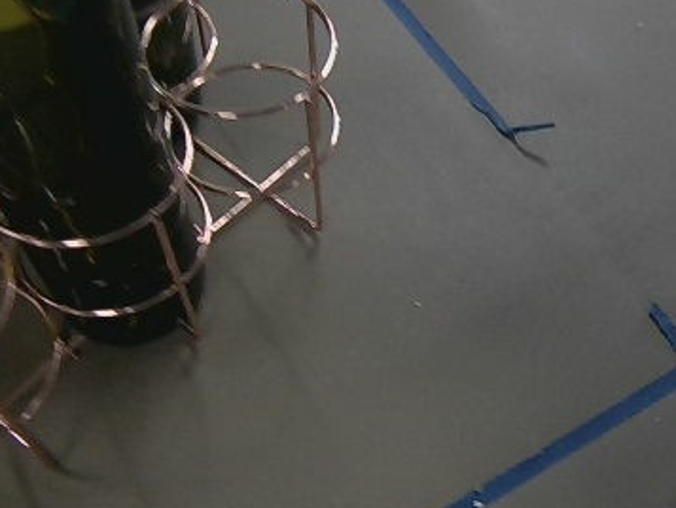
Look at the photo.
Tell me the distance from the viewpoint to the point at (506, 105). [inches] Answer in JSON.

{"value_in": 21.2}

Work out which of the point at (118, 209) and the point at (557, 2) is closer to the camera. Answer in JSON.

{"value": "point at (118, 209)"}

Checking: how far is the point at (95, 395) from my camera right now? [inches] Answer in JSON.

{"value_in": 17.3}

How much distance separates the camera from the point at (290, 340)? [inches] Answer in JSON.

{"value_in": 17.9}

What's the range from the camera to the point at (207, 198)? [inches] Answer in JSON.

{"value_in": 19.7}

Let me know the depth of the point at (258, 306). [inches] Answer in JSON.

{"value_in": 18.3}

